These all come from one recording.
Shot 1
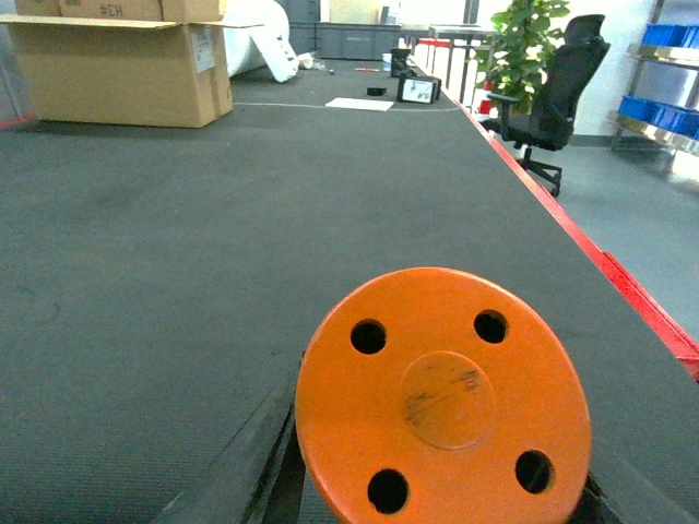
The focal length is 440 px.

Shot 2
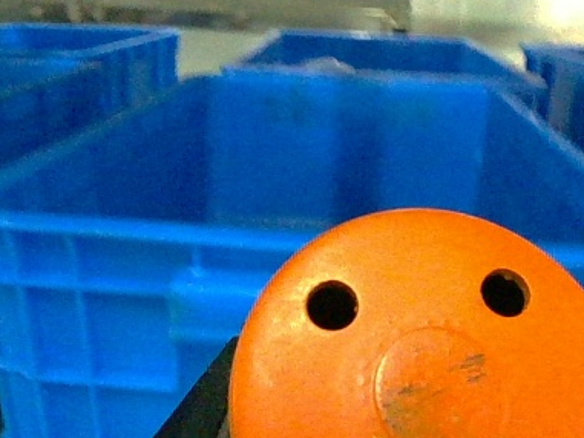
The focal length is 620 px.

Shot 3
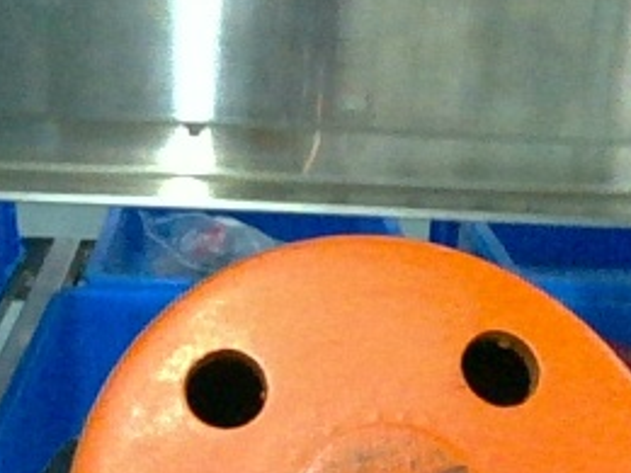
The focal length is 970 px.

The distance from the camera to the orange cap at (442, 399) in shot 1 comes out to 3 inches.
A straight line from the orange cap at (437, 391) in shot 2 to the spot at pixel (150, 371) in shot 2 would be 9 inches long.
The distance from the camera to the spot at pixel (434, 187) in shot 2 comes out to 26 inches.
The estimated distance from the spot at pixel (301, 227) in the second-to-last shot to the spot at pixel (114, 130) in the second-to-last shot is 11 inches.
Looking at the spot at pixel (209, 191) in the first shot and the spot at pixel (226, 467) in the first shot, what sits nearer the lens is the spot at pixel (226, 467) in the first shot.
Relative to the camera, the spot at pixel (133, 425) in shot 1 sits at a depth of 14 inches.
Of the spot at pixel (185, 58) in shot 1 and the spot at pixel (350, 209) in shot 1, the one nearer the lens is the spot at pixel (350, 209) in shot 1.
